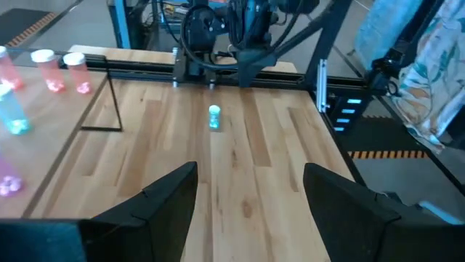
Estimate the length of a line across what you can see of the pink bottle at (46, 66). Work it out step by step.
Physical size ≈ 6.5 cm
Edge pixels: (40, 50), (56, 92)
Apparent size = √((56 − 40)² + (92 − 50)²) = 45 px
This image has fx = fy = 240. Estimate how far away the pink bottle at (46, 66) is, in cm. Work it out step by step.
Distance = focal length × physical size / apparent size = 240 × 6.5 / 45 = 34.7 cm
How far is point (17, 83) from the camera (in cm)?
36.9
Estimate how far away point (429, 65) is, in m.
2.367
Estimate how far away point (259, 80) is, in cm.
73.4
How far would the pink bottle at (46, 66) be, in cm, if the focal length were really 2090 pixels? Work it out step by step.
Distance = focal length × physical size / apparent size = 2090 × 6.5 / 45 = 301.9 cm
